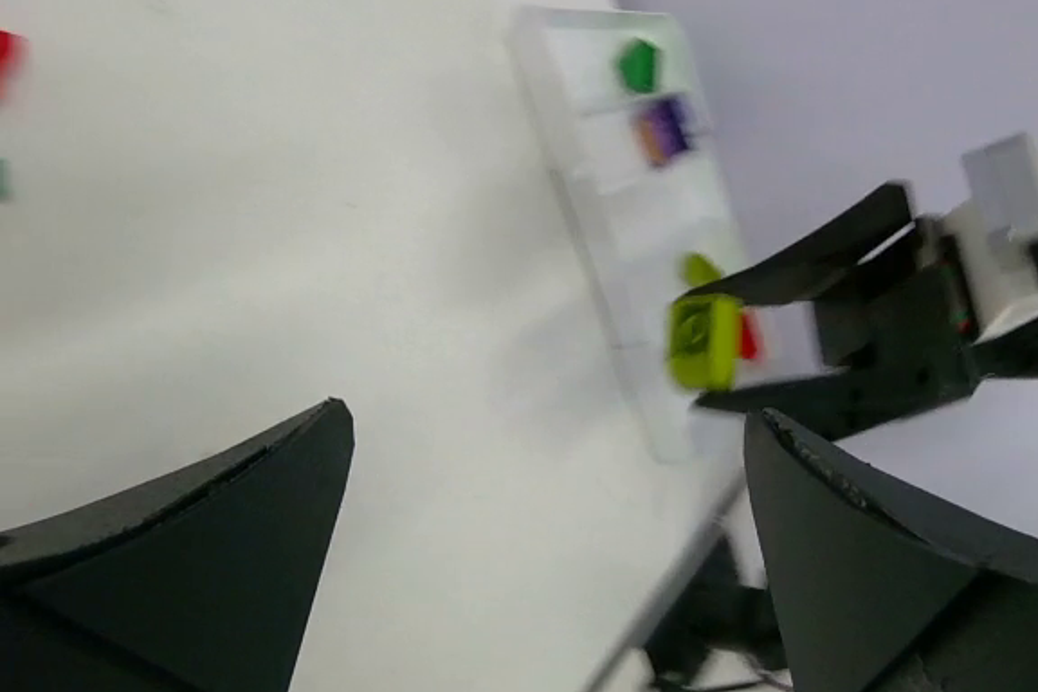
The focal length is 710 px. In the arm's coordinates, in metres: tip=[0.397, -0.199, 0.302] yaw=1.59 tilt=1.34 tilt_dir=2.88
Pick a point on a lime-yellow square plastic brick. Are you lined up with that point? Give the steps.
Lime-yellow square plastic brick: pixel (703, 321)
Spot straight below the gripper: (91, 493)
Offset right in the image: about 0.203 m
Offset up in the image: about 0.096 m
Image right, in the arm's axes = (cos(yaw), sin(yaw)) = (cos(1.59), sin(1.59)) = (-0.019, 1.000)
Image up, in the arm's axes = (-sin(yaw), cos(yaw)) = (-1.000, -0.019)
Move = offset right * image right + offset up * image up = 0.203 * (-0.019, 1.000) + 0.096 * (-1.000, -0.019) = (-0.100, 0.201) m
Target = tip + move = (0.397, -0.199) + (-0.100, 0.201) = (0.297, 0.002) m
Distance to move = sqrt((-0.100)^2 + 0.201^2) = 0.225 m
Lined up (within 0.02 m)? 0.225 >= 0.02, so no
